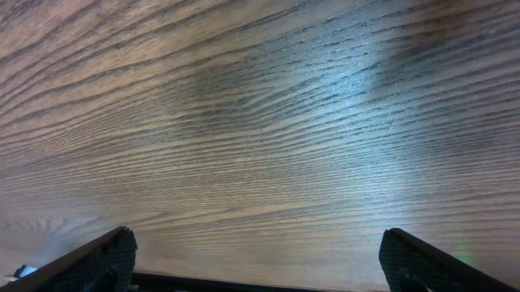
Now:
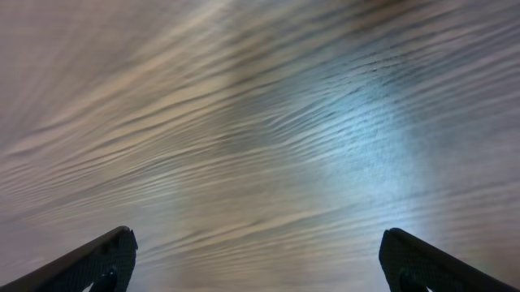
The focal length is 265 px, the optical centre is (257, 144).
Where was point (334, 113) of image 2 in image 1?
[335, 96]
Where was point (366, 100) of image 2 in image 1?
[384, 82]
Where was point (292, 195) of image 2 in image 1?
[273, 186]
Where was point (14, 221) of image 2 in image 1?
out of view
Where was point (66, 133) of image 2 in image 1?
out of view
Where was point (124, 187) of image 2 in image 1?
[71, 165]
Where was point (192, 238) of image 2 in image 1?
[160, 219]
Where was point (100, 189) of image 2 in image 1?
[42, 165]
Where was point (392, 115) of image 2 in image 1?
[415, 104]
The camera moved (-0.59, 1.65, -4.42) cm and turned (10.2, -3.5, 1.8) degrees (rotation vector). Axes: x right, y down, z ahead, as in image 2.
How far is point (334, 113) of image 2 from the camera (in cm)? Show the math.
In image 1: (335, 96)
Lens distortion: small
Without the rotation = (335, 96) rotated by (-10.2, 3.5, -1.8) degrees = (351, 141)
Shift in y = 141 - 113 = 28 px
Pixels from centre = 141 - 144 = -3 px
Depth = (focal length · move down - pixels from centre · move ahead) / shift = (265 · 1.65 - (-3) · (-4.42)) / 28 = (437.25 - 13.26) / 28 = 423.99 / 28 = 15.1 cm
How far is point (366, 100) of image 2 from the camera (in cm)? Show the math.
In image 1: (384, 82)
Lens distortion: small
Without the rotation = (384, 82) rotated by (-10.2, 3.5, -1.8) degrees = (399, 125)
Shift in x = 399 - 366 = 33 px
Pixels from centre = 399 - 257 = 142 px
Depth = (focal length · move right - pixels from centre · move ahead) / shift = (265 · (-0.59) - 142 · (-4.42)) / 33 = (-156.35 - (-627.64)) / 33 = 471.29 / 33 = 14.3 cm
